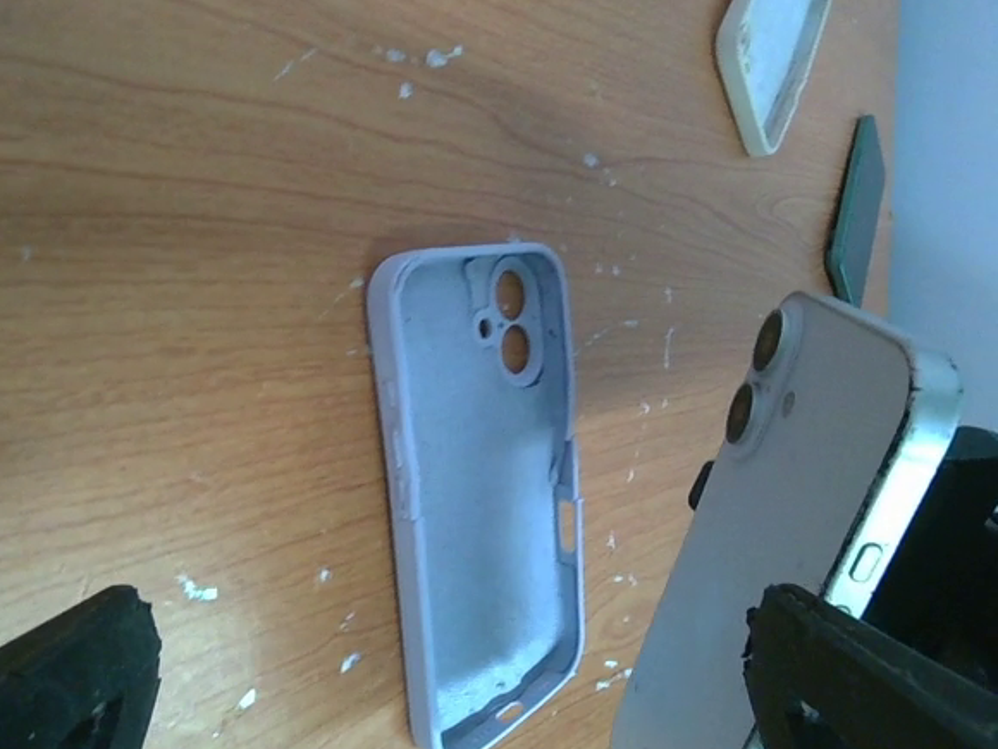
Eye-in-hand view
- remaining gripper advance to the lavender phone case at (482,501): 10.3cm
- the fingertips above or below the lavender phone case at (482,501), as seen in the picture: Below
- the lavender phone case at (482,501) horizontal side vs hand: Right
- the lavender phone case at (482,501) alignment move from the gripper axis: 1.0cm right, 5.1cm down
